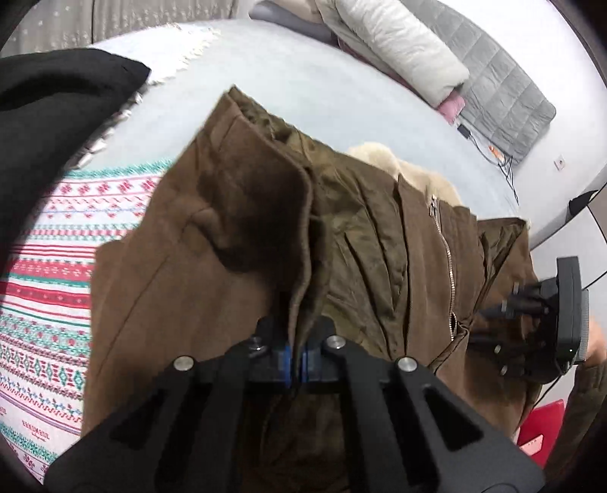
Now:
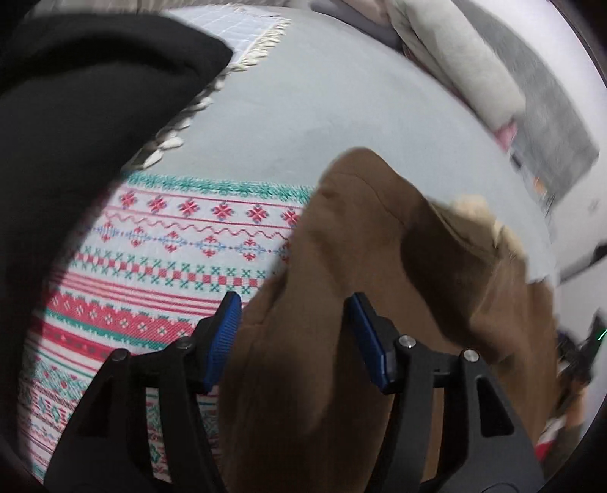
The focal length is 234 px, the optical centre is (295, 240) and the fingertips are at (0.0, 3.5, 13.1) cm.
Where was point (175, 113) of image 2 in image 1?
[97, 125]
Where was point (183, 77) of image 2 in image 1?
[105, 97]
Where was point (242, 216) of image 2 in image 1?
[137, 188]
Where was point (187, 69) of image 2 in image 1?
[107, 90]
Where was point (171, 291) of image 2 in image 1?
[86, 244]
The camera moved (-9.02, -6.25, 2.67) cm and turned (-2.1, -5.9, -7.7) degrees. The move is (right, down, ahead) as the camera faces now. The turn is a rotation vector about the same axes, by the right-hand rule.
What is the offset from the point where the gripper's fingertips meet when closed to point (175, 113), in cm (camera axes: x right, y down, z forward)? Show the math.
In image 1: (97, 125)
Lens distortion: too large to triangulate
Estimated depth: about 18.3 cm
Right of the camera: about -11.8 cm
Down from the camera: about -12.5 cm
Offset = (right, down, depth) - fingertips = (-11.8, -12.5, 18.3) - (0.0, 3.5, 13.1) = (-11.8, -16.0, 5.2) cm
Would the fingertips close on that exact spot? no
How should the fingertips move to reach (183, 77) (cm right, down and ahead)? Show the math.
In image 1: (105, 97)
Lens distortion: too large to triangulate
Estimated depth: about 18.0 cm
Right of the camera: about -11.7 cm
Down from the camera: about -17.1 cm
Offset = (right, down, depth) - fingertips = (-11.7, -17.1, 18.0) - (0.0, 3.5, 13.1) = (-11.7, -20.6, 4.9) cm
Would the fingertips close on that exact spot? no
